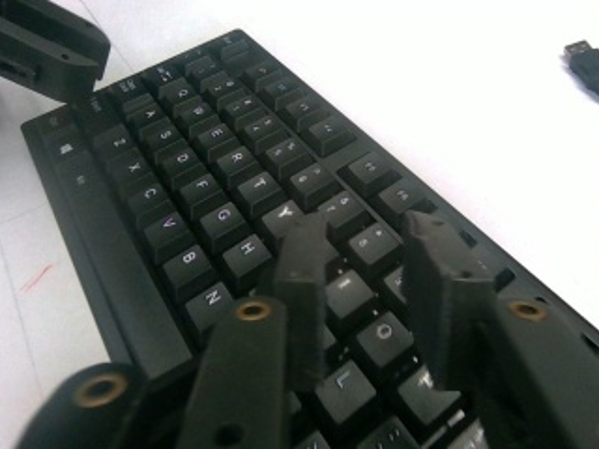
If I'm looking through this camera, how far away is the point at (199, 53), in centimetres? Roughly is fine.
22 cm
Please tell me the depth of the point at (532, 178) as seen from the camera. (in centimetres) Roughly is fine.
18 cm
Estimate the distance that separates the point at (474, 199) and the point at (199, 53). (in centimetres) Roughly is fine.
16 cm
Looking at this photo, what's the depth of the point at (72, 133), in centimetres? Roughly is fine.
20 cm
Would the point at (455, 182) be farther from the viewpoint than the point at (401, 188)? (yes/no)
Yes
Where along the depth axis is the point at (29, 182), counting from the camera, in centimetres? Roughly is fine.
21 cm
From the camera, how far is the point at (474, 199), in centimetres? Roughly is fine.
17 cm
